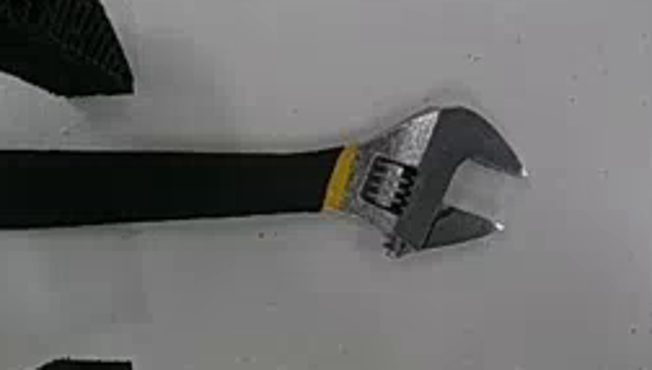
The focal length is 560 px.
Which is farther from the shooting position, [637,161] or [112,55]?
[637,161]

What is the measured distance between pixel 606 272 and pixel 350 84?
11.8 centimetres

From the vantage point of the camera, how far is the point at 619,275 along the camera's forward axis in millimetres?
206

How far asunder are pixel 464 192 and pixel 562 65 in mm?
57

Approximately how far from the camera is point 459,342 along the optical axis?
201 mm

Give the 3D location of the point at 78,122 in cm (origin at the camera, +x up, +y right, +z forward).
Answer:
(2.0, -8.1, 18.5)

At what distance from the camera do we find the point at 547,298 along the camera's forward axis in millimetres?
204

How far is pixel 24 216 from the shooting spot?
0.575 feet

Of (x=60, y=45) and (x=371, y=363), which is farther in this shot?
(x=371, y=363)

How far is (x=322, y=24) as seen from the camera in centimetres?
19.1

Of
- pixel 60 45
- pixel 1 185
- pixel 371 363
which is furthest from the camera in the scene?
pixel 371 363

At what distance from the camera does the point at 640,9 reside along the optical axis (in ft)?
0.664

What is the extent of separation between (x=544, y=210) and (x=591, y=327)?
49 mm

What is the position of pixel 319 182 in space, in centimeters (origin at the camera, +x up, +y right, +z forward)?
(0.1, -0.2, 18.5)

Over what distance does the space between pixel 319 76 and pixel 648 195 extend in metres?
0.128

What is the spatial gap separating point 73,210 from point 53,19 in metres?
0.061

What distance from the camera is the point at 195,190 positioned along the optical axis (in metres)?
0.180

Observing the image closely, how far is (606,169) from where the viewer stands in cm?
20.4

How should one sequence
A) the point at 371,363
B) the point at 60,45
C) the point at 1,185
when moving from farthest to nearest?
the point at 371,363, the point at 1,185, the point at 60,45

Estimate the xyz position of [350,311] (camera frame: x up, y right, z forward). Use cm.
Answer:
(-4.5, 0.9, 19.7)

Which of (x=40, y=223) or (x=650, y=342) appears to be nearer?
(x=40, y=223)

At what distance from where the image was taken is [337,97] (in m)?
0.193

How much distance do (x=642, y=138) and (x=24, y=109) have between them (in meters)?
0.214
